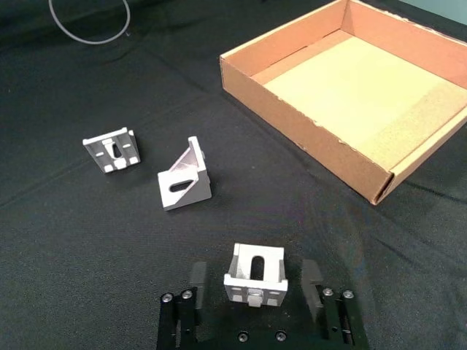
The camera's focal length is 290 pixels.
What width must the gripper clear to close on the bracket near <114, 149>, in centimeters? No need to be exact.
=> 4 cm
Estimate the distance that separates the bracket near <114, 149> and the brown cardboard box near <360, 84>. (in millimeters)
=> 266 mm
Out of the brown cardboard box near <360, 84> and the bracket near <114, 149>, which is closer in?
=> the bracket
